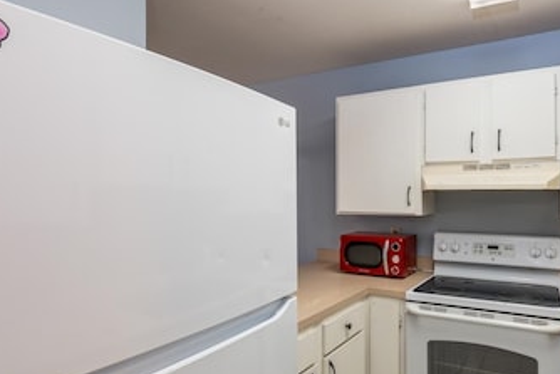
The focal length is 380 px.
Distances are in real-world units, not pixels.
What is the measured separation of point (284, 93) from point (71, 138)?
253cm

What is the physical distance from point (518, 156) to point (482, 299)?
2.50ft

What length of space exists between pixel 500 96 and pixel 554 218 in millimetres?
758

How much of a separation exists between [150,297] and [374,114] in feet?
5.92

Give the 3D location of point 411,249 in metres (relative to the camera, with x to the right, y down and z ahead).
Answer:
(0.86, 0.40, 2.31)

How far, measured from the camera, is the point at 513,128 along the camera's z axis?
1.79m

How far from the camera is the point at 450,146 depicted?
1981 mm

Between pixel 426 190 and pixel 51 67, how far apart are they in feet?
6.09

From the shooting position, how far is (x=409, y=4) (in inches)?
72.2

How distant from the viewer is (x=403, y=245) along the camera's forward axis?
2147 millimetres

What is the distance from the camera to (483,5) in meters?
1.57

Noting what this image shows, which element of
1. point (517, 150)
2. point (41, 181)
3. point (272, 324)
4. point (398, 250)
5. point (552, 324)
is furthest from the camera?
point (398, 250)

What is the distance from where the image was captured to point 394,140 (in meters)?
2.18

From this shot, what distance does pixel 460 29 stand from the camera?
2030 mm

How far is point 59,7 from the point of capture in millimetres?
1457

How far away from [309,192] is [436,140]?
1.14m

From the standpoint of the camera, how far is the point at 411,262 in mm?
2295

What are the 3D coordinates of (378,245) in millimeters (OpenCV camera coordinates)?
(606, 353, 2183)

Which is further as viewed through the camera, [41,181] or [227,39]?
[227,39]

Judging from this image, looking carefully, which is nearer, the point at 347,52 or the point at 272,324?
the point at 272,324

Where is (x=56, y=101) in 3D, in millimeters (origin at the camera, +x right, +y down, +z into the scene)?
(-328, -127, 706)

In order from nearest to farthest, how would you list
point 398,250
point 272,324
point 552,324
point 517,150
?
point 272,324, point 552,324, point 517,150, point 398,250
